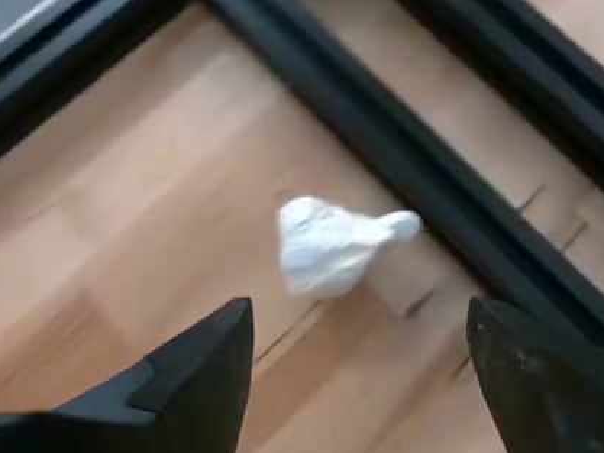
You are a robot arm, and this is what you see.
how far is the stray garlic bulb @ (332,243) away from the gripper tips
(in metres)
Approximately 0.038m
